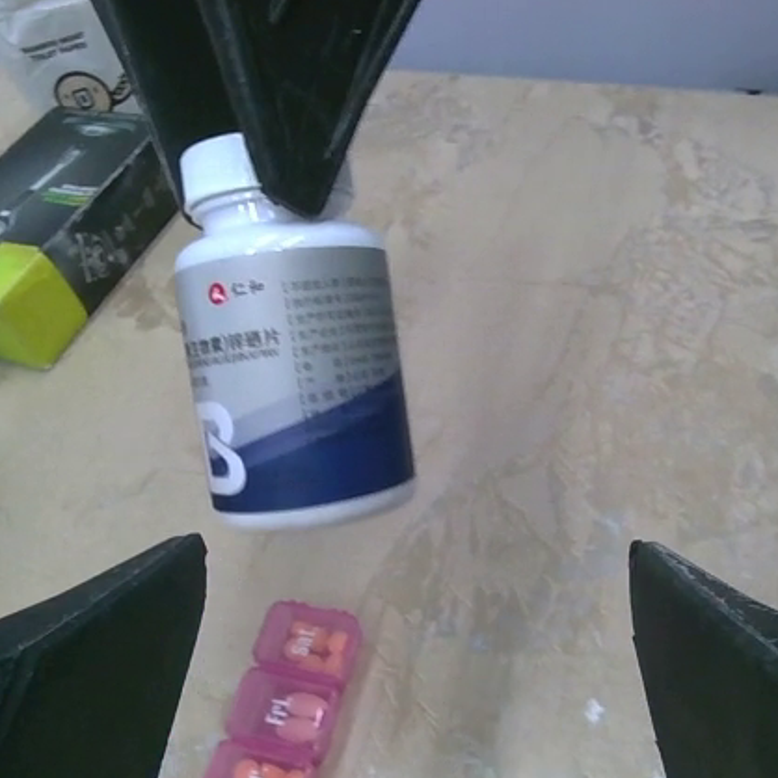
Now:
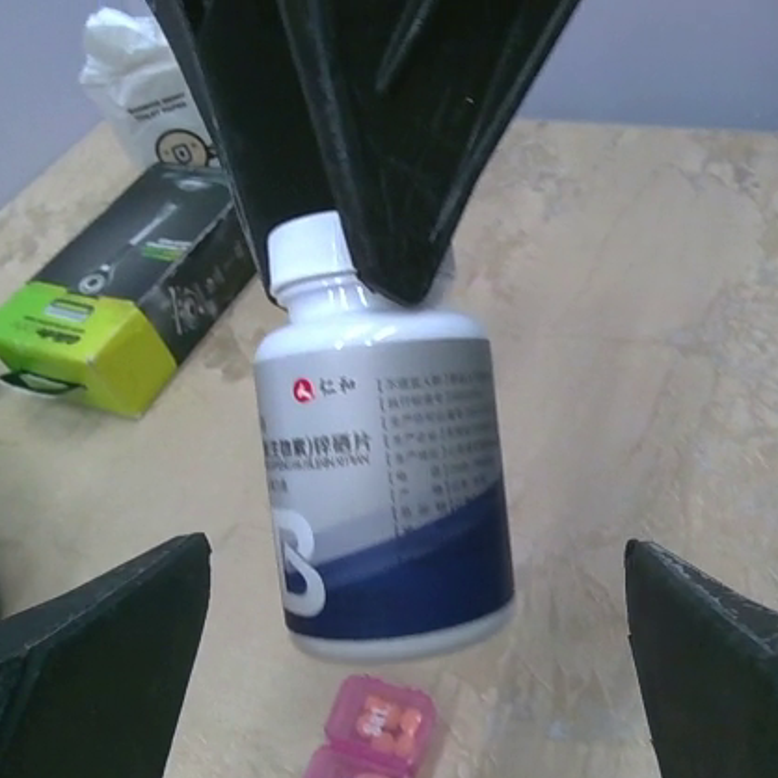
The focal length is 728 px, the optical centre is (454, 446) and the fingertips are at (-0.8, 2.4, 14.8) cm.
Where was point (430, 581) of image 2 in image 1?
[336, 458]
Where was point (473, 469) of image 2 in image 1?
[372, 362]
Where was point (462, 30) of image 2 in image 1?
out of view
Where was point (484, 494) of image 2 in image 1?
[383, 384]
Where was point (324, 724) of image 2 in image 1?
[252, 648]
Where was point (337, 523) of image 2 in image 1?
[253, 410]
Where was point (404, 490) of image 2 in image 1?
[310, 379]
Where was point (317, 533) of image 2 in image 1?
[235, 420]
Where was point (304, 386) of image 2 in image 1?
[218, 289]
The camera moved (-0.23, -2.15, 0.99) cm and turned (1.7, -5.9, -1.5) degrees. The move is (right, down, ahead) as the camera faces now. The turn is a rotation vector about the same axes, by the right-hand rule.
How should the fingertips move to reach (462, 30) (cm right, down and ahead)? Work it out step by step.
Match in image 1: out of view, so can't triangulate
Estimated depth ~ 13.4 cm
Right of the camera = (x - centre x) * depth / focal length = (462 - 454) * 13.4 / 728 = 0.1 cm
Down from the camera = (y - centre y) * depth / focal length = (30 - 446) * 13.4 / 728 = -7.7 cm
Offset = (right, down, depth) - fingertips = (0.1, -7.7, 13.4) - (-0.8, 2.4, 14.8) = (0.9, -10.1, -1.4) cm
Is that point where the fingertips would close? no
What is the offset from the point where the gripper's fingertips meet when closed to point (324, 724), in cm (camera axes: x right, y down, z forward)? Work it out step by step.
Match in image 1: (252, 648)
Lens distortion: small
Corrected for the turn = (252, 648) rotated by (-1.7, 5.9, 1.5) degrees = (324, 662)
Disparity in y = 662 - 724 = -62 px
Pixels from centre = 662 - 446 = 216 px
Depth = (focal length * move down - pixels from centre * move ahead) / disparity = (728 * (-2.15) - 216 * 0.99) / (-62) = (-1565.2 - 213.84) / (-62) = -1779.04 / (-62) = 28.7 cm
Right of the camera = (x - centre x) * depth / focal length = (324 - 454) * 28.7 / 728 = -5.1 cm
Down from the camera = (y - centre y) * depth / focal length = (724 - 446) * 28.7 / 728 = 11.0 cm
Offset = (right, down, depth) - fingertips = (-5.1, 11.0, 28.7) - (-0.8, 2.4, 14.8) = (-4.3, 8.6, 13.9) cm
Is that point where the fingertips would close? no
